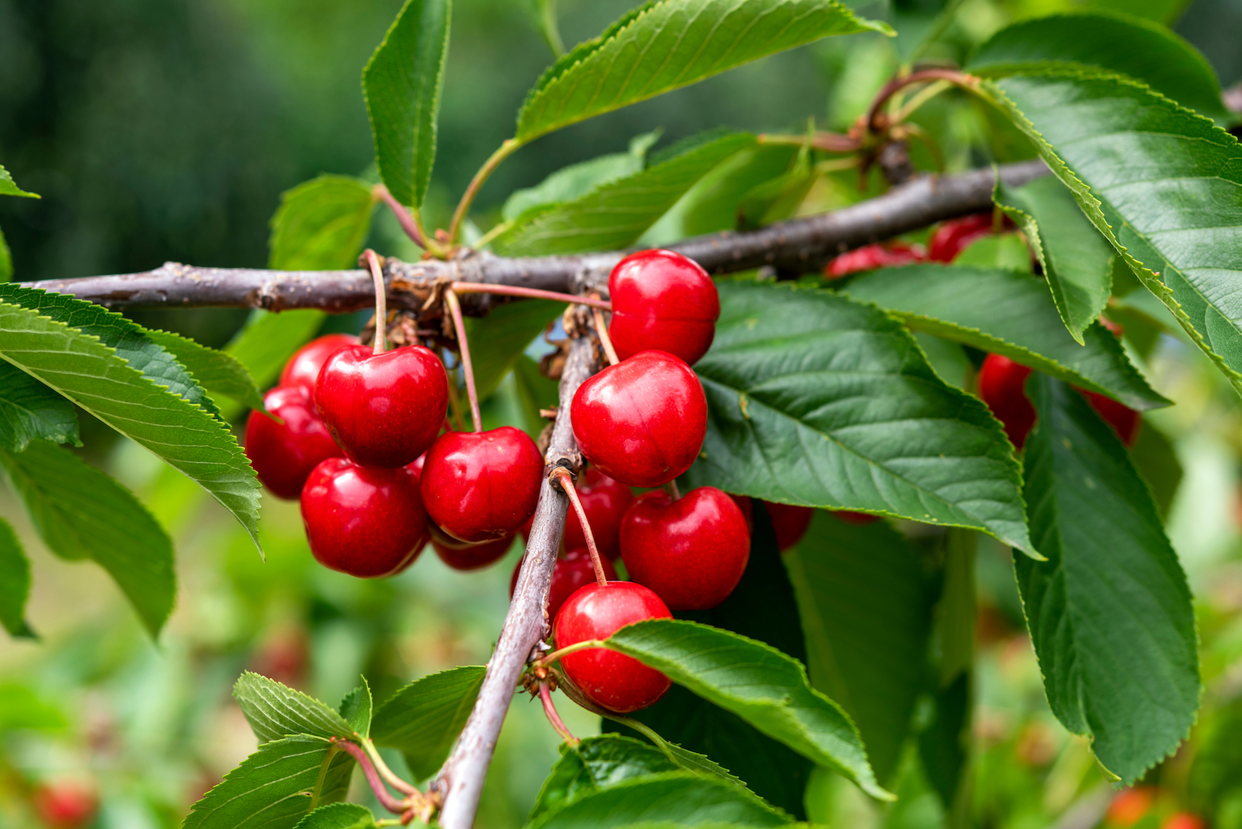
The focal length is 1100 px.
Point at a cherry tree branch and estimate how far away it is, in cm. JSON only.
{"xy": [559, 272], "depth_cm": 21.5}
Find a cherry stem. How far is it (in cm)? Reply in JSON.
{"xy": [528, 293], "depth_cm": 18.7}
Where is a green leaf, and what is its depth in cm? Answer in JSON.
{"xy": [1104, 591], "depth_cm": 19.5}
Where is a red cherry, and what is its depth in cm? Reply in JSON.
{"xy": [641, 418], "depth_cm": 15.8}
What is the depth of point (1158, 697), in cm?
18.8
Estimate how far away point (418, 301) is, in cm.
19.8
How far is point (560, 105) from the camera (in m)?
0.207
